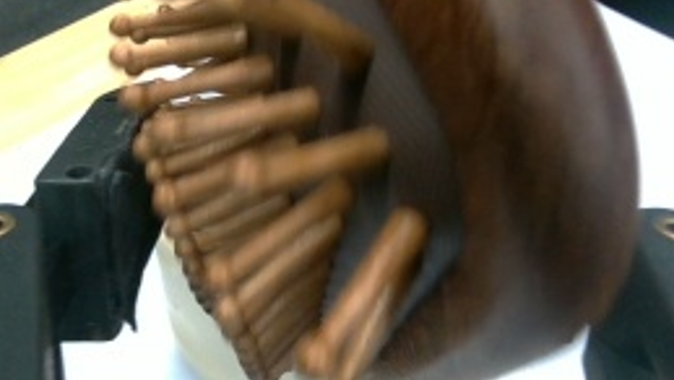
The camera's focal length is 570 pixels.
Distance, the surface at (188, 193) to the surface at (402, 316) in centimeters? Round it. Digits only.
Answer:
3
closest to cam between the surface at (402, 316) and the surface at (89, 40)?
Answer:
surface at (402, 316)
Give the depth of the surface at (71, 295) relative to the camera. Give it in centimeters. Round it. Digits only.
Answer:
8
Tell me if the surface at (40, 139) is farther away than the surface at (357, 154).
Answer:
yes
Distance between the surface at (261, 175) and the surface at (89, 40) please
Give it in centimeters. Round it. Digits only.
Answer:
37
Checking: how far is the surface at (261, 175) from my camera right now in centimeters? Round it. Digits only.
Answer:
7
How far from the surface at (40, 139) is the surface at (357, 154) in centimeters? Round it. Digits only.
Answer:
29
Give the depth of the surface at (188, 193) relative to the camera. Give it in centimeters. Round it. Digits only.
Answer:
8
